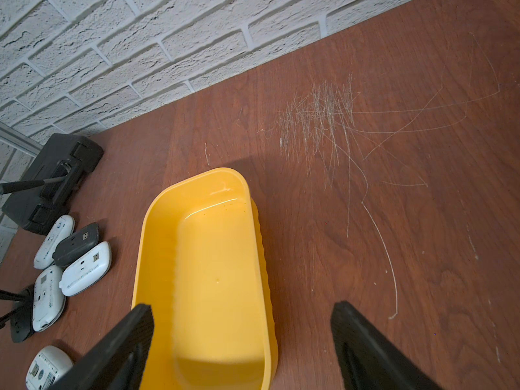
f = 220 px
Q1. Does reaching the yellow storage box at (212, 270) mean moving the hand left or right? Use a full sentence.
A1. The yellow storage box at (212, 270) lies to the gripper's left.

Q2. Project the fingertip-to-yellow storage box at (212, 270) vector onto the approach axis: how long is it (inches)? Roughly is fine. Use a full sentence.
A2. The approach depth from the fingertips to the yellow storage box at (212, 270) is about 6 in.

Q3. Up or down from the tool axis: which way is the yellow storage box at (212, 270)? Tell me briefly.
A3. The gripper should go down.

